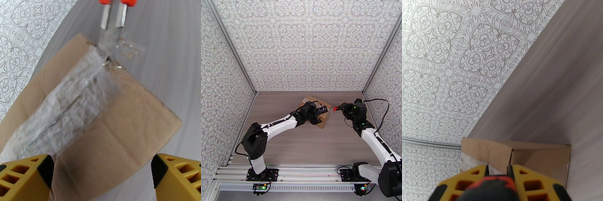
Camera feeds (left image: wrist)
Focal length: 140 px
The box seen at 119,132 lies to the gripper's right.
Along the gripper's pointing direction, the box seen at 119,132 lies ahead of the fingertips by 1.2 cm.
